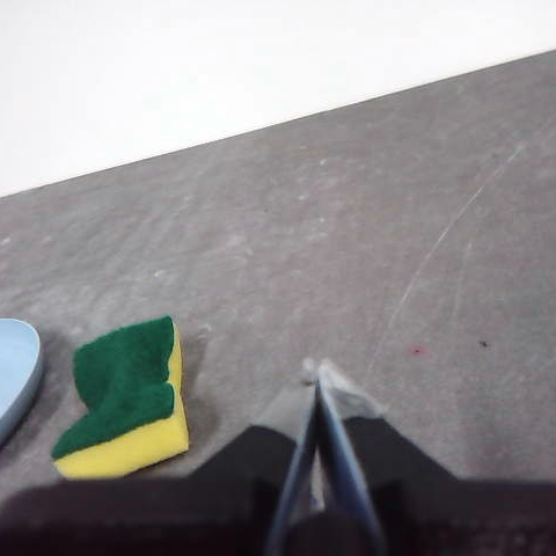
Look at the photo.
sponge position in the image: (124, 399)
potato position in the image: not in view
